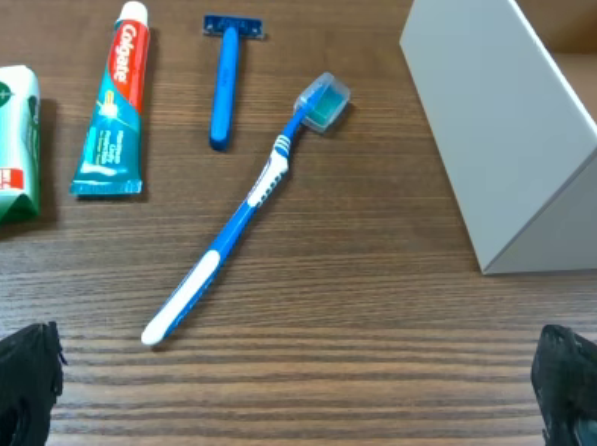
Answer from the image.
**A stop to keep the blue razor near (236,28) from being dragged toward the gripper should go on which side of the blue razor near (236,28), left or right, in the camera's view?**
right

**Suppose a coordinate system puts the toothpaste tube near (108,170) at a higher x than the blue razor near (236,28). Toward which image side, right or left, does x increase?**
left

**If someone pokes the right side of the blue-and-white toothbrush near (321,103) from the camera's perspective, does it slide closer or farther with respect to the toothpaste tube near (108,170)?**
closer

